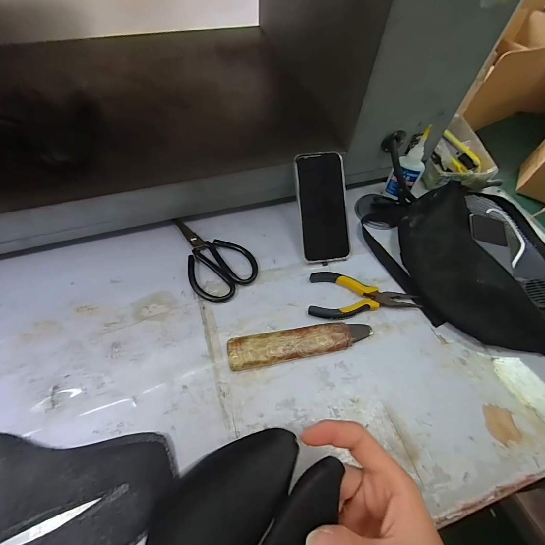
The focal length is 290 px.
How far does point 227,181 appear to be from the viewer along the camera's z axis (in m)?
0.462

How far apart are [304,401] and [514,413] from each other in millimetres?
254

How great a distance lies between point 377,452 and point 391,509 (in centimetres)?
3.4

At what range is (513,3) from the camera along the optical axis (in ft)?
1.135

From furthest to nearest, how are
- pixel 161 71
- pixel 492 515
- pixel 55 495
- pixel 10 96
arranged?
pixel 492 515
pixel 161 71
pixel 10 96
pixel 55 495

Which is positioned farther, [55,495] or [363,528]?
[55,495]

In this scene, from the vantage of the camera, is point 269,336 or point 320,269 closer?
point 269,336

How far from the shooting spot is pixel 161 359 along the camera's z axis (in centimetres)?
36.8

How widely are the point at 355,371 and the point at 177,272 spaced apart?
285 millimetres

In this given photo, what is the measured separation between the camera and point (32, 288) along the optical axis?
412 mm

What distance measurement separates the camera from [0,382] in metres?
0.346

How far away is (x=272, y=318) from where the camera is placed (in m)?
0.402

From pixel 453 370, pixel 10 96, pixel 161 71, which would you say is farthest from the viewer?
pixel 161 71

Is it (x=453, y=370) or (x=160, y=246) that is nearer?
(x=453, y=370)

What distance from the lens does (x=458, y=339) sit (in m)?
0.393

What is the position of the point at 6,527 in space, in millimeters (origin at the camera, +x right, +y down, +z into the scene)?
(-249, 238, 272)

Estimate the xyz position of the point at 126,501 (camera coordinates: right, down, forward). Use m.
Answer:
(-0.143, 0.225, 0.285)

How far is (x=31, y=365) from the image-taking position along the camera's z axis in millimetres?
356

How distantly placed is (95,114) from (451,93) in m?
0.576

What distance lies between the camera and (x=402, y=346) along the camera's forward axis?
386 millimetres

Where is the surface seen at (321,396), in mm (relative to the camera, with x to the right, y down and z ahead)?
(59, 150, 351)

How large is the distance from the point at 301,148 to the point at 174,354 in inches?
14.47

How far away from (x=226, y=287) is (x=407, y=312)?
0.263 metres
